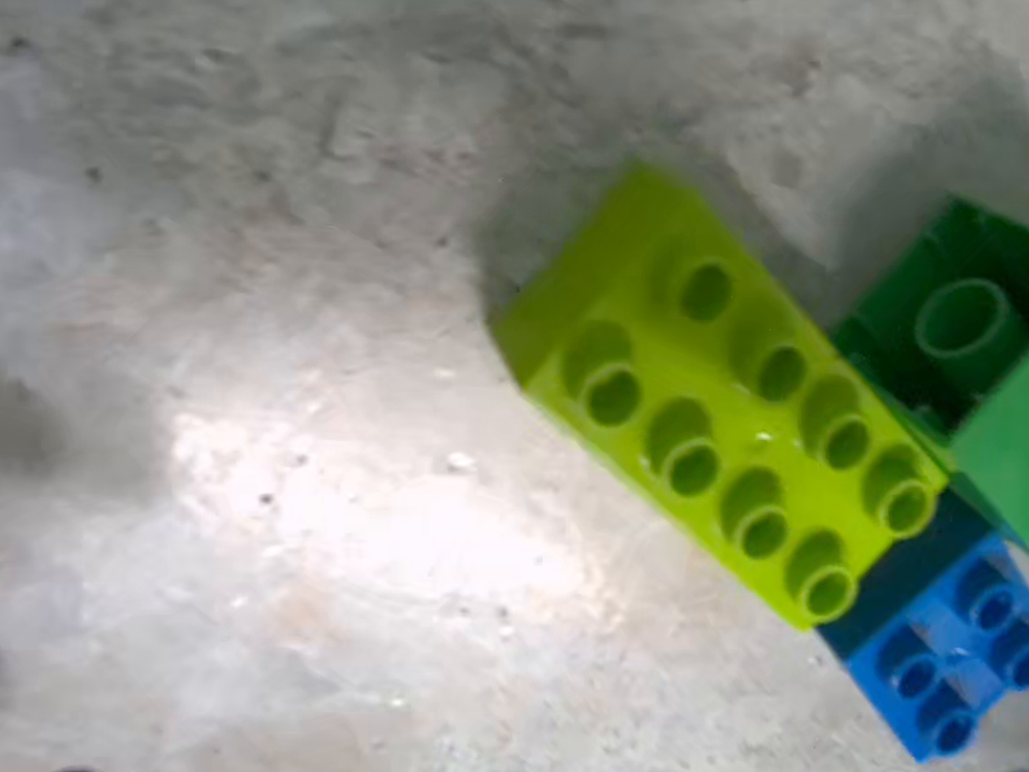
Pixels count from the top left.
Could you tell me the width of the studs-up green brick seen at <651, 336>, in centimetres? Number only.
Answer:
3.0
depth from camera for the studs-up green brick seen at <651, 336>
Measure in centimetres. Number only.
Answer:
11.5
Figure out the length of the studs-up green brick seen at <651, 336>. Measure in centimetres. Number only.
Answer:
6.4
